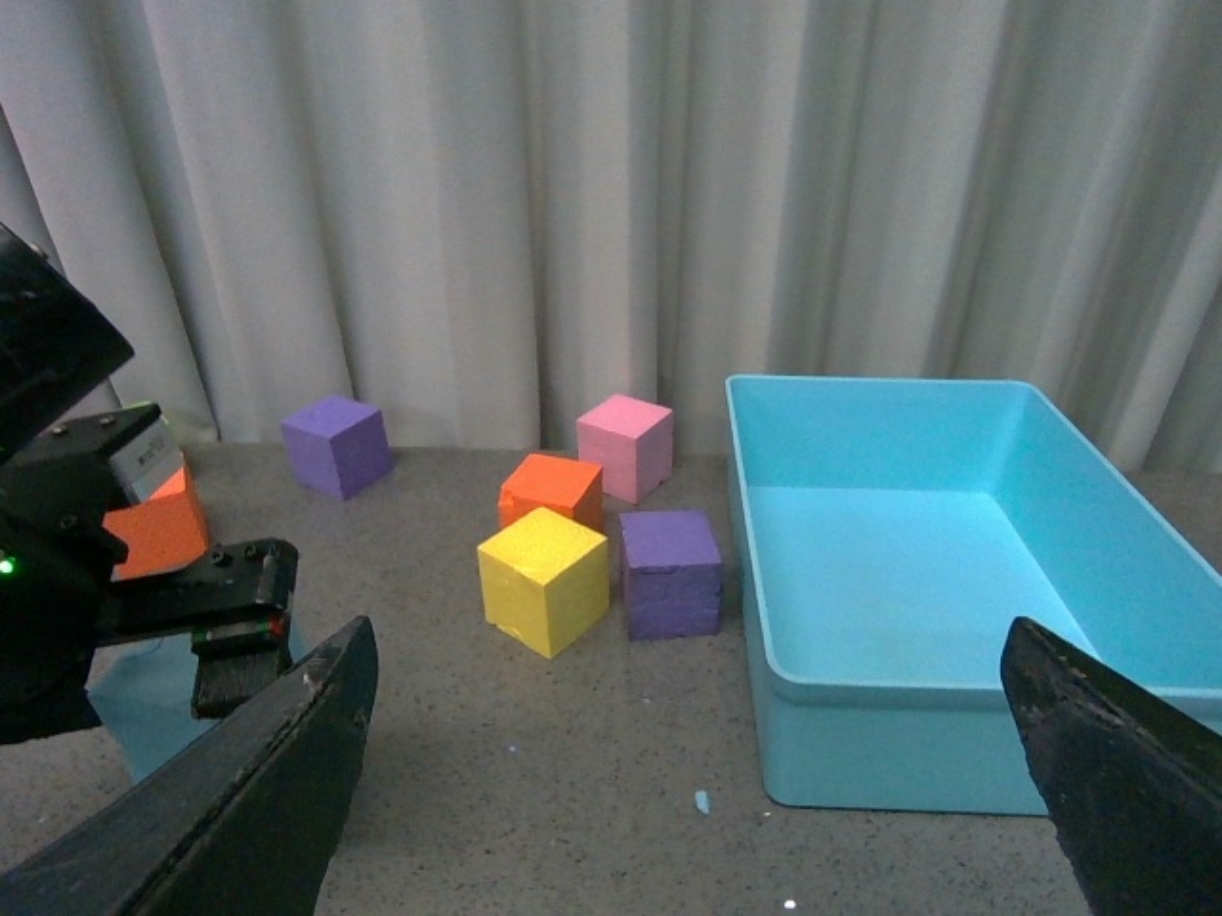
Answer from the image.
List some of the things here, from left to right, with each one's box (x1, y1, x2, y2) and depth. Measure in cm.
gray curtain: [0, 0, 1222, 471], 60.7 cm
orange cube: [103, 466, 210, 578], 54.5 cm
purple cube: [281, 395, 391, 500], 61.6 cm
yellow cube: [477, 508, 609, 658], 45.1 cm
orange cube: [498, 452, 603, 532], 53.5 cm
pink cube: [577, 395, 674, 504], 60.9 cm
purple cube: [621, 510, 724, 639], 46.5 cm
light blue plastic bin: [727, 376, 1222, 813], 59.0 cm

